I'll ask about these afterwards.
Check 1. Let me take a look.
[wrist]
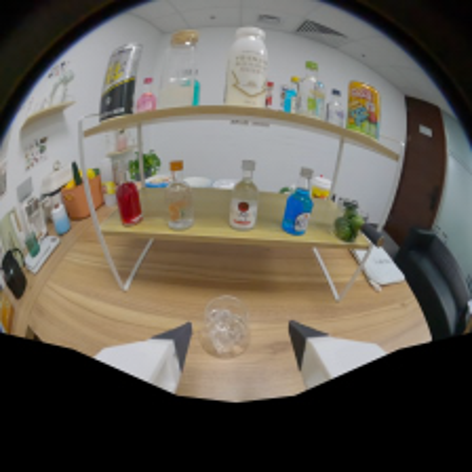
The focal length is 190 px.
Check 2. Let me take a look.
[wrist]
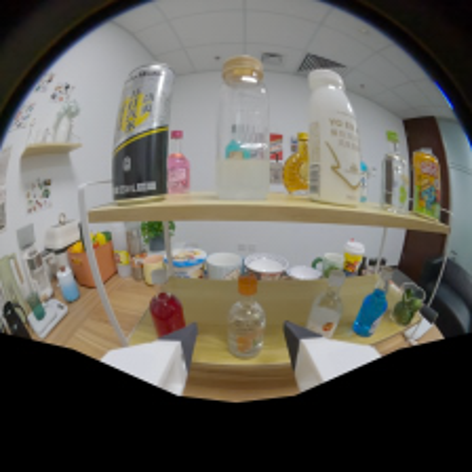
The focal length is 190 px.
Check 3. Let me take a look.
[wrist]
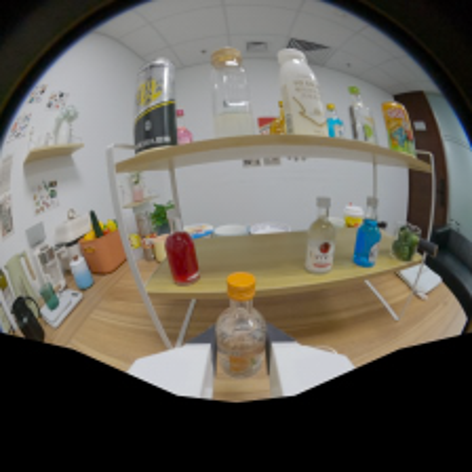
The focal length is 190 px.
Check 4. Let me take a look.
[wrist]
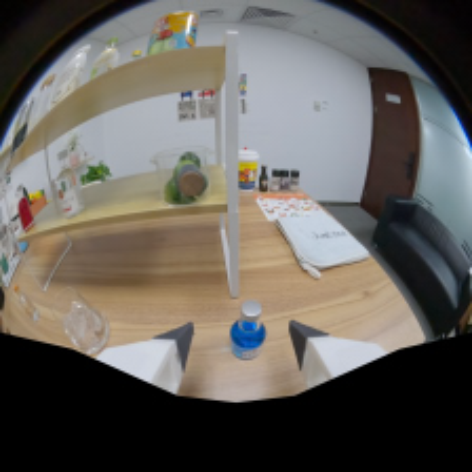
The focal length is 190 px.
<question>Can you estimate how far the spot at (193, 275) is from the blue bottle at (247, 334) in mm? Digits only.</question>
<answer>179</answer>
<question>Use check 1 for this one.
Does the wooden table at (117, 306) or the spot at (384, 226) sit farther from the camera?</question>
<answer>spot at (384, 226)</answer>
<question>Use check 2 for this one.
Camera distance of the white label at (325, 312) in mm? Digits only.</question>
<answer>170</answer>
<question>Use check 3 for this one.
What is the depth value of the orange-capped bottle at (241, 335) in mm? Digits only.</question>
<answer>98</answer>
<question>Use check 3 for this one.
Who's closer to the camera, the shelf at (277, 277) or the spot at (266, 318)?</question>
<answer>shelf at (277, 277)</answer>
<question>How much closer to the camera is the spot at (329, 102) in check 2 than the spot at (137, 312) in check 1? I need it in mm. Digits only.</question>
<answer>187</answer>
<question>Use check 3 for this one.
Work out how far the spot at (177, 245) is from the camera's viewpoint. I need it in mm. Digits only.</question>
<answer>218</answer>
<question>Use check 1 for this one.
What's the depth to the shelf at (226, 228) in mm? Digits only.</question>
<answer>275</answer>
